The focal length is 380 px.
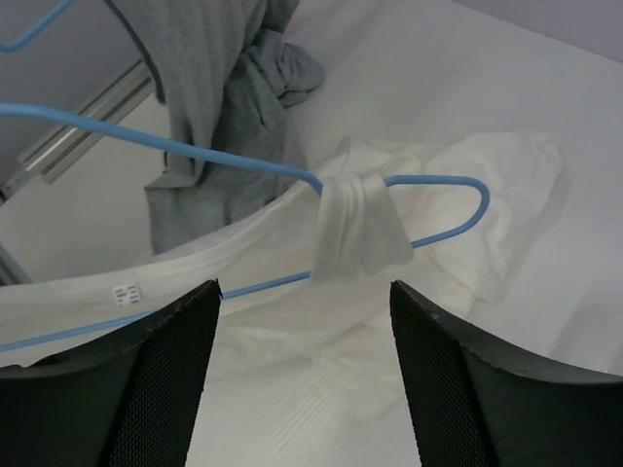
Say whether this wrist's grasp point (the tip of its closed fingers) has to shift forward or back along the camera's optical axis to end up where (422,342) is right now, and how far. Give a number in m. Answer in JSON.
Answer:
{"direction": "back", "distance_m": 0.039}

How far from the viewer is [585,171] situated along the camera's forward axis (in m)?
0.437

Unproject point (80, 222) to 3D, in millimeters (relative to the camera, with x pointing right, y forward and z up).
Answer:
(-321, 526, 20)

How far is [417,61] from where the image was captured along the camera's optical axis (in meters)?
0.540

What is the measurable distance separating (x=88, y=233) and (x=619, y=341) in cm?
63.0

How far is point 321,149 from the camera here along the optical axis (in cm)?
50.6

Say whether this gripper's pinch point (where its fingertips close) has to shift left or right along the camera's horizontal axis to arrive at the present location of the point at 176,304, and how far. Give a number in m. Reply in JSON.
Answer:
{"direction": "left", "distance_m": 0.038}

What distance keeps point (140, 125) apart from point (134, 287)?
0.408m

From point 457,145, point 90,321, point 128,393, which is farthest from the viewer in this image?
point 457,145

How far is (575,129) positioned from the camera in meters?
0.460

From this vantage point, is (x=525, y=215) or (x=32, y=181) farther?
(x=32, y=181)

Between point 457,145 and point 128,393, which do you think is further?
point 457,145

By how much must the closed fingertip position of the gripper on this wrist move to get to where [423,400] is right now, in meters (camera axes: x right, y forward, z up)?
(0.036, -0.040, -0.027)

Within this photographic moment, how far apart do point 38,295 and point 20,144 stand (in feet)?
1.585

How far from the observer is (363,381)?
387mm

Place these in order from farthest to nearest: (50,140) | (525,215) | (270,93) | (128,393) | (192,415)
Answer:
(50,140), (270,93), (525,215), (192,415), (128,393)

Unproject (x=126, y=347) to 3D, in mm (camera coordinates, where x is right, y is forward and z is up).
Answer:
(-41, 83, -24)

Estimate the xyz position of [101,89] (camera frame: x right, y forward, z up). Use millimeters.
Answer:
(-315, 567, 221)

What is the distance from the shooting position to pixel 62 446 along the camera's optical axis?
59 mm

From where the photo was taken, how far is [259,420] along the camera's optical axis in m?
0.388

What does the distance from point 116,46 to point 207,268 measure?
565mm

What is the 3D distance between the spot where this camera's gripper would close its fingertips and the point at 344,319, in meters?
0.260

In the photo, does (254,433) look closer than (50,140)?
Yes

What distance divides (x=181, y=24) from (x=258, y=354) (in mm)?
294

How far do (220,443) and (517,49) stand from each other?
61.7 centimetres

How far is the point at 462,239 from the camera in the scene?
1.306 ft

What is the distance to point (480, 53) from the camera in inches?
20.82
